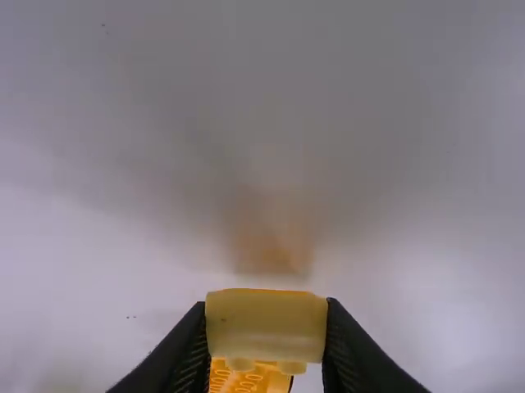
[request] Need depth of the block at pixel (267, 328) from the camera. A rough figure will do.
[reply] Maybe 81 mm.
